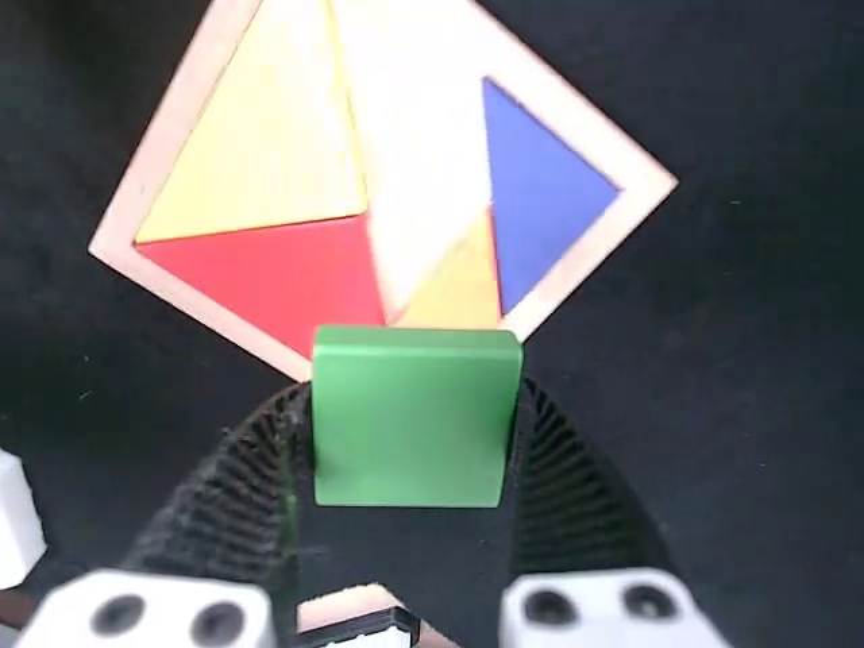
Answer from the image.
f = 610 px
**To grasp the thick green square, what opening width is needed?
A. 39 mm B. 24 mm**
A

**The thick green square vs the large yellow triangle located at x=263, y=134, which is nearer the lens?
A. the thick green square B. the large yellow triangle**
A

